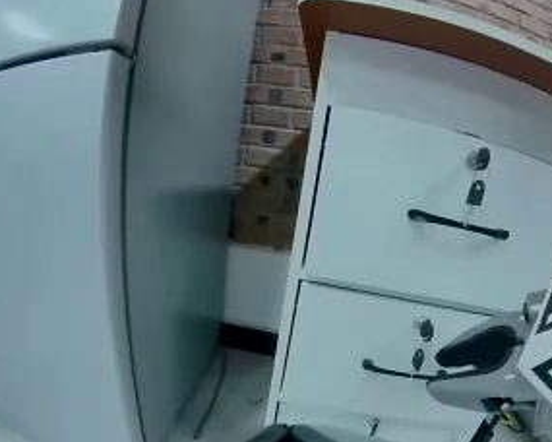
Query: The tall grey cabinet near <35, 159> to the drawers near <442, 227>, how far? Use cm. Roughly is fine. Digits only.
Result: 45
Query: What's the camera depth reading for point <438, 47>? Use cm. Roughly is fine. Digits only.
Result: 26
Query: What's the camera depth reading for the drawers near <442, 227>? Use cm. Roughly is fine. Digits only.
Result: 28
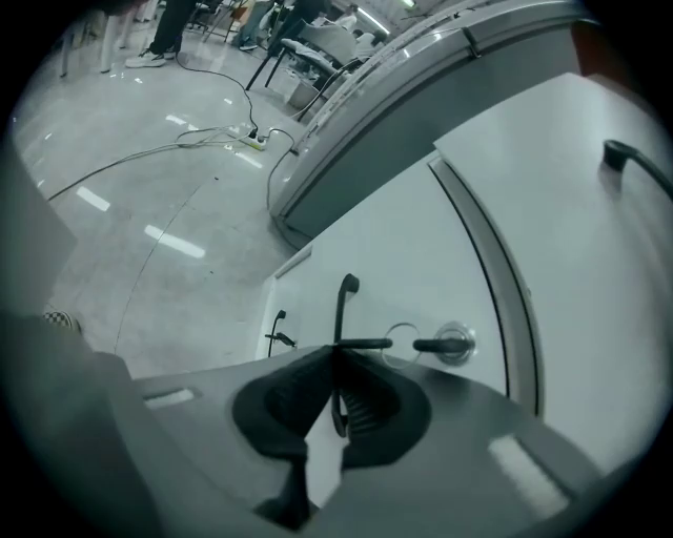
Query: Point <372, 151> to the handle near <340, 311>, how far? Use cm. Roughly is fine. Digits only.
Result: 34
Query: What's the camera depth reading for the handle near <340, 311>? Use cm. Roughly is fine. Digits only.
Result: 13
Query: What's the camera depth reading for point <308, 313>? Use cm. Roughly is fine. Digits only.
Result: 17
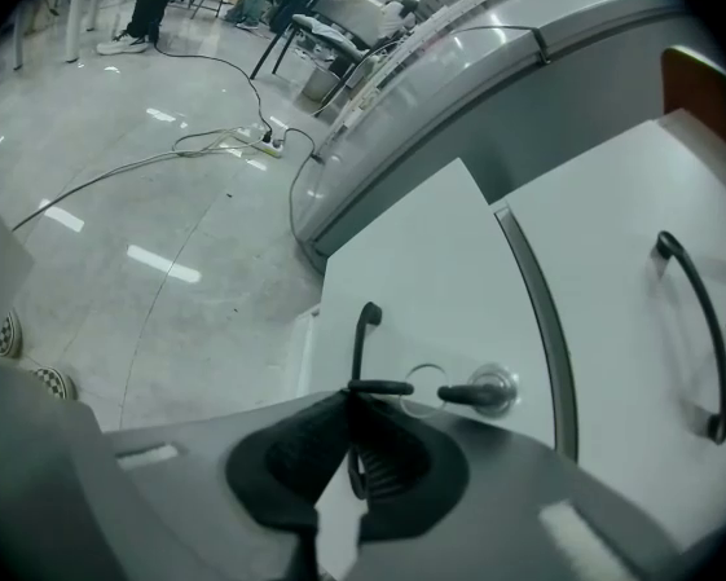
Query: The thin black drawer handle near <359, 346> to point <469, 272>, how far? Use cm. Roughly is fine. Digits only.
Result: 8
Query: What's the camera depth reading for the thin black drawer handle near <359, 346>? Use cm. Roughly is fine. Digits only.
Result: 13
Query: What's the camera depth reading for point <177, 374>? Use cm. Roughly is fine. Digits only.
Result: 26
